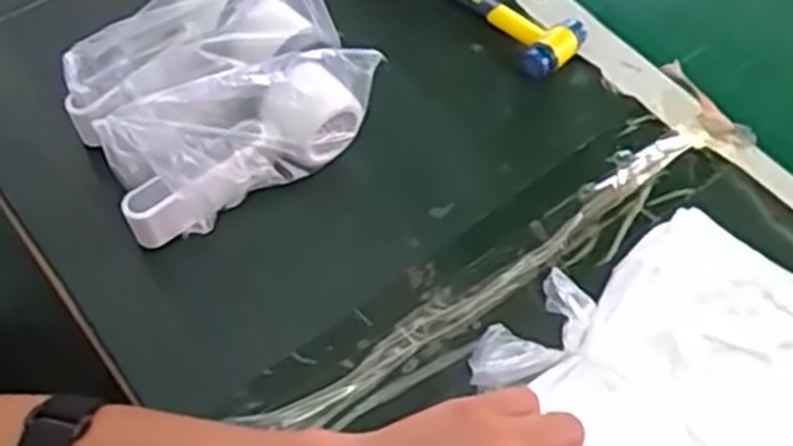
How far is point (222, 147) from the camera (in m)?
0.538
